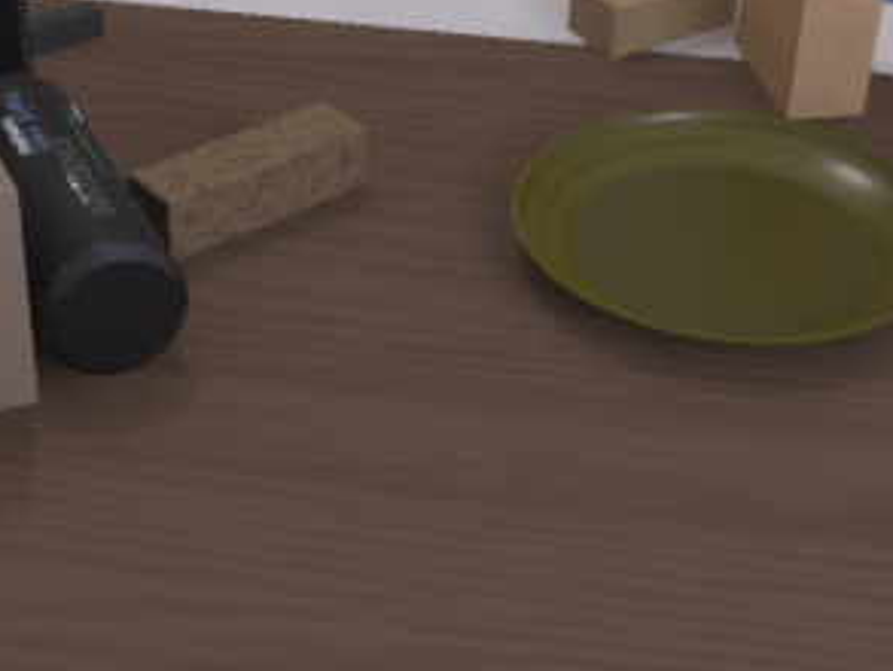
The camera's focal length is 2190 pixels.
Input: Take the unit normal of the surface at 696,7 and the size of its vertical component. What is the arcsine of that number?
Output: 0°.
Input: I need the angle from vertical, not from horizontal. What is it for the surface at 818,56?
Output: 0°.
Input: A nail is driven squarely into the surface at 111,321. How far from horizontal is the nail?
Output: 0°.
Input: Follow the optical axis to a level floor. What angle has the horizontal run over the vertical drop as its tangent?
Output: 55°.
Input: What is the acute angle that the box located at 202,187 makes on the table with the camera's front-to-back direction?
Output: 48°.
